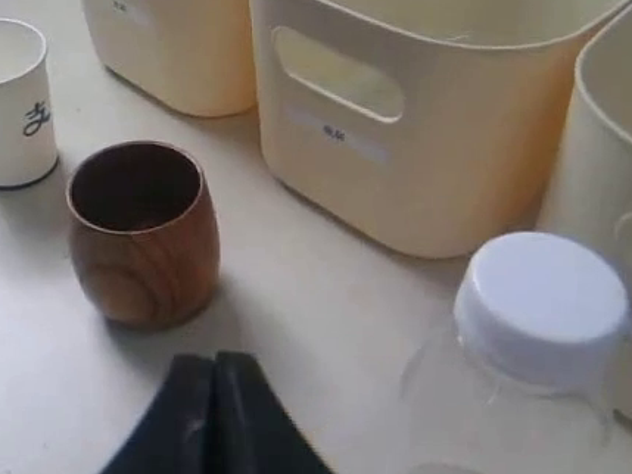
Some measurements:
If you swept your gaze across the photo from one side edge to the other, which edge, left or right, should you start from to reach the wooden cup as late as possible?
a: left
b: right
b
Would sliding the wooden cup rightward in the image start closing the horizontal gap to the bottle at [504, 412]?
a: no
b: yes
b
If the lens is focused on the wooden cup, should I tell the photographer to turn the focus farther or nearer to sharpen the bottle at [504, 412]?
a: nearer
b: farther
a
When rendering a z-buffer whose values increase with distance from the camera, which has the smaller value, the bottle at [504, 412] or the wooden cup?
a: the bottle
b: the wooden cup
a
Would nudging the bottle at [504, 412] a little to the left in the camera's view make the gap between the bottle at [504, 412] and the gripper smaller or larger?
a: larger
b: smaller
b
